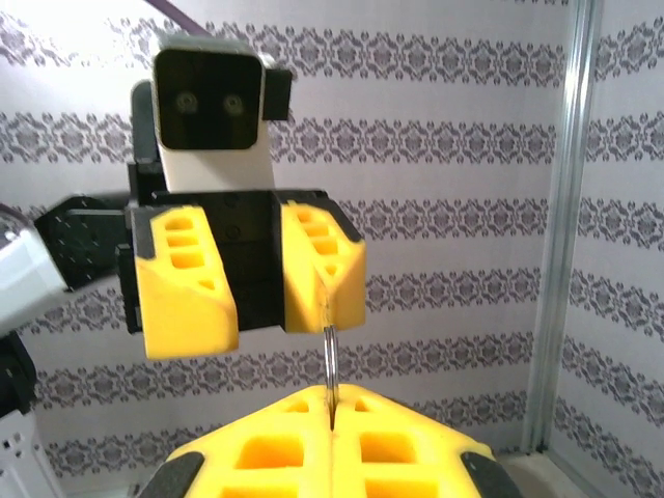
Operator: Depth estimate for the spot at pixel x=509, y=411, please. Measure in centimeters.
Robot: About 86.3cm.
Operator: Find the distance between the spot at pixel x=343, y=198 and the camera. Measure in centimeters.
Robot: About 69.9cm.
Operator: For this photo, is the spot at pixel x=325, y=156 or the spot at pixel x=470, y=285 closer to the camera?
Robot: The spot at pixel x=325, y=156.
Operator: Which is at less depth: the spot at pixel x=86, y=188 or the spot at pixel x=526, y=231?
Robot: The spot at pixel x=86, y=188.
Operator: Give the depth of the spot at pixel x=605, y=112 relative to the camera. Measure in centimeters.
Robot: About 69.1cm.
